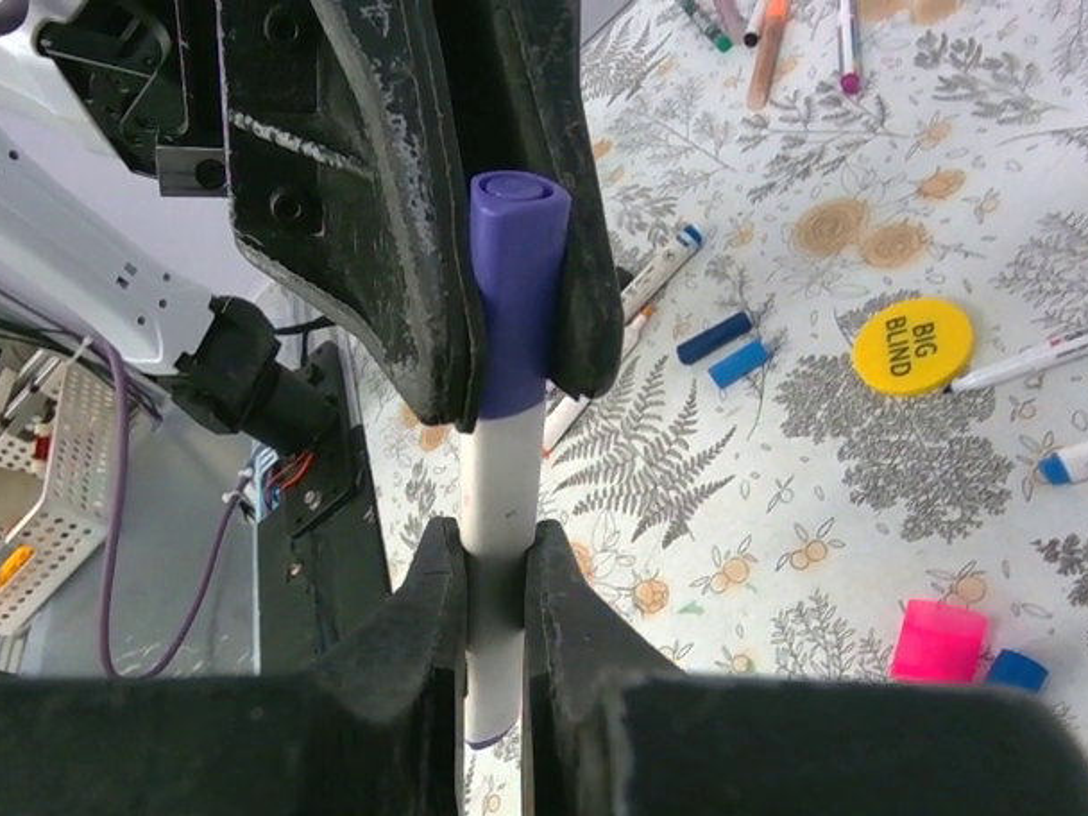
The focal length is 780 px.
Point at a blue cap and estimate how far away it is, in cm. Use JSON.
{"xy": [748, 357], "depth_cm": 40.0}
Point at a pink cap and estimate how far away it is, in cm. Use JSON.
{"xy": [938, 645], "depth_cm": 27.4}
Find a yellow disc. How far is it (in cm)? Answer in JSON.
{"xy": [913, 349], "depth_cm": 34.5}
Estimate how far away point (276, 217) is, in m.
0.14
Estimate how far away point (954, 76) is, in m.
0.41
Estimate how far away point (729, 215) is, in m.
0.47
